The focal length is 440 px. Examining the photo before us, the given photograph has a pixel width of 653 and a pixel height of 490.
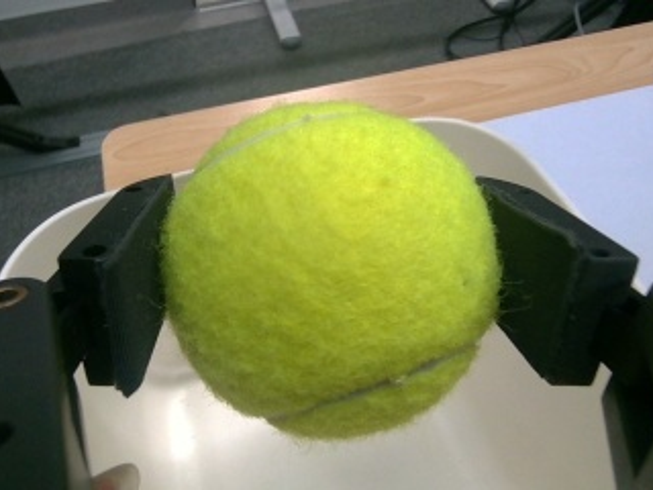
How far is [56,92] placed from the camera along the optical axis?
1243mm

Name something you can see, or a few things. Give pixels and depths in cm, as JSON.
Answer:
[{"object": "tennis ball", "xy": [331, 266], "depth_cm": 7.3}]

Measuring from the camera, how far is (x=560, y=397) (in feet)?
0.611

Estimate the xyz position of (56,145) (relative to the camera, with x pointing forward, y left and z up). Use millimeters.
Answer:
(1130, 729, 267)

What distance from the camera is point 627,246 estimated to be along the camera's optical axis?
1.036ft

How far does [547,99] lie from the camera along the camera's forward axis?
42.7 centimetres

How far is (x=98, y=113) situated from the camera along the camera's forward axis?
1220 mm

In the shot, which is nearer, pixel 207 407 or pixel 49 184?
pixel 207 407

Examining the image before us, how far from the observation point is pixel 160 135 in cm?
35.5

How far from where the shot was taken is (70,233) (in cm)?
13.3

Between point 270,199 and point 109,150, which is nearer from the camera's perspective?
point 270,199

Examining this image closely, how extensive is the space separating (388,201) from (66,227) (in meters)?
0.107

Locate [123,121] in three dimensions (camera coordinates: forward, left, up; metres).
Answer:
(1.214, 0.580, 0.353)

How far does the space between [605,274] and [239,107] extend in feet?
1.154

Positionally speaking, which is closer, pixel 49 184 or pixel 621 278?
pixel 621 278

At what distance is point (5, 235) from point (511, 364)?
3.911 ft

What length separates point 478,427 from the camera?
232 millimetres
